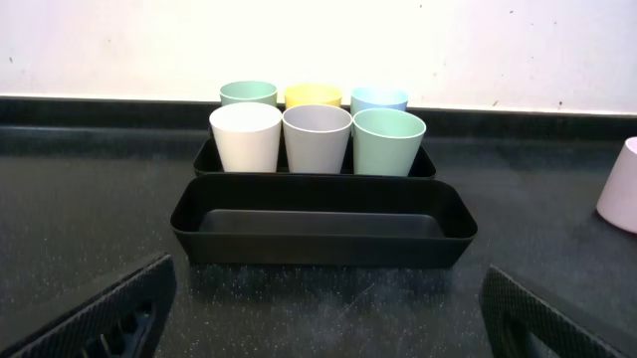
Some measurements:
[request] Is pixel x=360, y=147 at less than 20 centimetres from the camera? True or false?
[reply] False
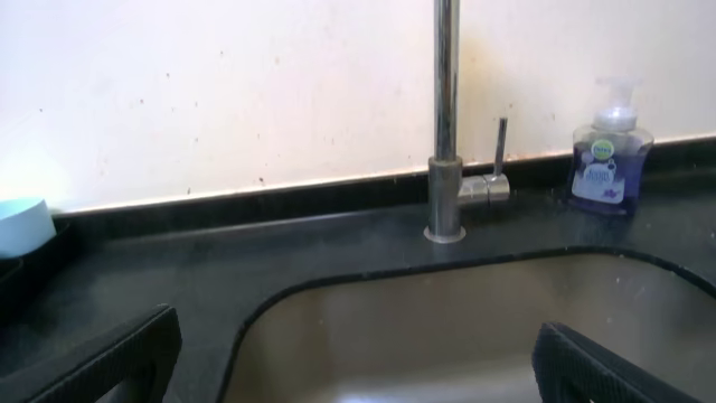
[request] Is pixel x=616, y=386 at less than 4.4 centimetres from the camera? True or false?
[reply] False
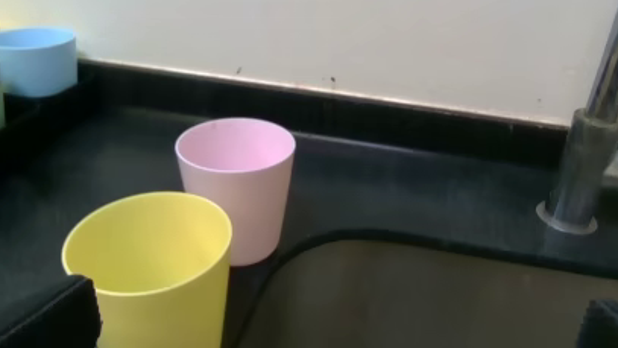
[request] Is pixel x=70, y=66 at less than 100 centimetres from the camera? True or false?
[reply] True
